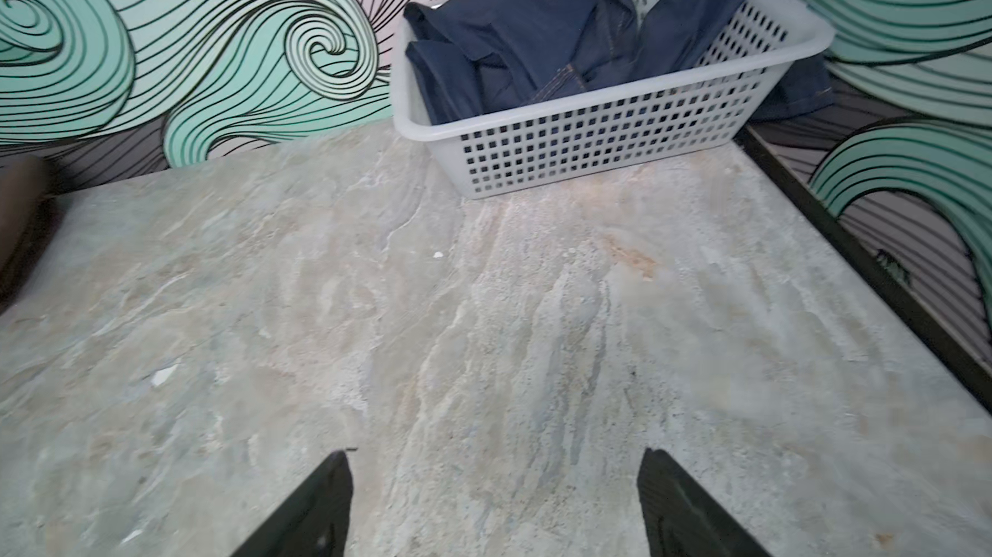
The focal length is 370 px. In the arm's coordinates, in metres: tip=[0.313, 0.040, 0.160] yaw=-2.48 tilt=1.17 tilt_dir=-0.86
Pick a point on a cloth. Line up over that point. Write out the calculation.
Cloth: pixel (510, 47)
Where the gripper would land: (524, 540)
Offset right in the image ≈ 0.016 m (measured parallel to the ground, though from here the point appears left of the landing spot)
Offset up in the image ≈ 0.374 m
Image right, in the arm's axes = (cos(yaw), sin(yaw)) = (cos(-2.48), sin(-2.48)) = (-0.789, -0.614)
Image up, in the arm's axes = (-sin(yaw), cos(yaw)) = (0.614, -0.789)
Move = offset right * image right + offset up * image up = 0.016 * (-0.789, -0.614) + 0.374 * (0.614, -0.789) = (0.217, -0.305) m
New position = tip + move = (0.313, 0.040) + (0.217, -0.305) = (0.530, -0.265) m
Distance to move = sqrt(0.217^2 + (-0.305)^2) = 0.374 m
Lined up already (within 0.02 m)? 0.374 >= 0.02, so no
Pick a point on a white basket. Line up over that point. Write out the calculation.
White basket: pixel (672, 114)
Where the gripper would land: (524, 540)
Offset right in the image ≈ 0.147 m
Offset up in the image ≈ 0.269 m
Image right, in the arm's axes = (cos(yaw), sin(yaw)) = (cos(-2.48), sin(-2.48)) = (-0.789, -0.614)
Image up, in the arm's axes = (-sin(yaw), cos(yaw)) = (0.614, -0.789)
Move = offset right * image right + offset up * image up = 0.147 * (-0.789, -0.614) + 0.269 * (0.614, -0.789) = (0.049, -0.302) m
New position = tip + move = (0.313, 0.040) + (0.049, -0.302) = (0.362, -0.262) m
Distance to move = sqrt(0.049^2 + (-0.302)^2) = 0.306 m
Lined up already (within 0.02 m)? 0.306 >= 0.02, so no
